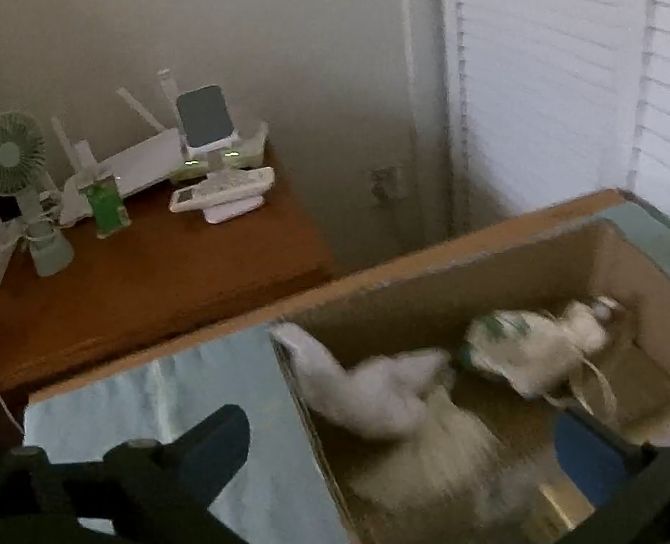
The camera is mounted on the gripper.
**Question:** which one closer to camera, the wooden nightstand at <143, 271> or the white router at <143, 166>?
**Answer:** the wooden nightstand

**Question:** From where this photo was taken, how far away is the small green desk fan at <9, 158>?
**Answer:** 21.7 inches

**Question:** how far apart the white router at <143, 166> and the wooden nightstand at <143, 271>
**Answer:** 8.2 inches

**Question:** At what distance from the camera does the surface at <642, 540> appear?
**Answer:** 2.4 inches

